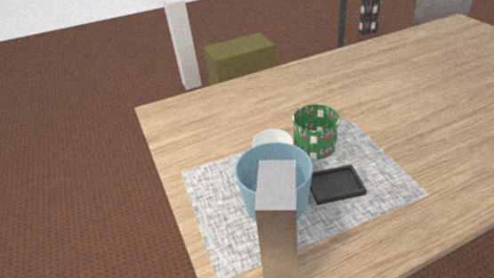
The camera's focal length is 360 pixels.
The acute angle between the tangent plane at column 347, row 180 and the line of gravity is 90°.
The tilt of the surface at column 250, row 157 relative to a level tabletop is 85°.
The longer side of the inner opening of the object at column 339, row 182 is 11.2 cm.
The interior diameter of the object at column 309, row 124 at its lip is 12.4 cm.
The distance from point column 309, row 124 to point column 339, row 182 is 22.7 cm.
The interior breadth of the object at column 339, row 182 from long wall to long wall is 8.1 cm.
